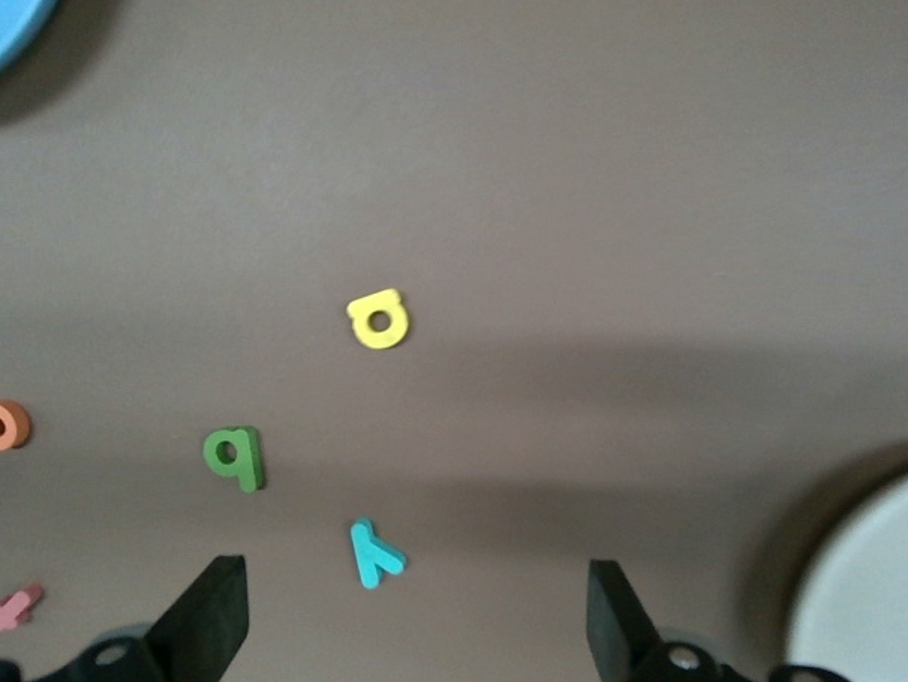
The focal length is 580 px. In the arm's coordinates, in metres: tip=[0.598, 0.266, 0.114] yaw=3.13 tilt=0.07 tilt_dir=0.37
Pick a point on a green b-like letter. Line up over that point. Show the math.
Green b-like letter: pixel (232, 448)
Where the gripper would land: (451, 450)
Gap right in the image ~ -0.110 m
Gap up in the image ~ 0.000 m
Image right, in the arm's axes = (cos(yaw), sin(yaw)) = (cos(3.13), sin(3.13)) = (-1.000, 0.012)
Image up, in the arm's axes = (-sin(yaw), cos(yaw)) = (-0.012, -1.000)
Move = gap right * image right + gap up * image up = -0.110 * (-1.000, 0.012) + 0.000 * (-0.012, -1.000) = (0.110, -0.001) m
Goal = tip + move = (0.598, 0.266) + (0.110, -0.001) = (0.708, 0.265) m
Distance to move = sqrt(0.110**2 + (-0.001)**2) = 0.110 m
Lined up already (within 0.02 m)? 0.110 >= 0.02, so no
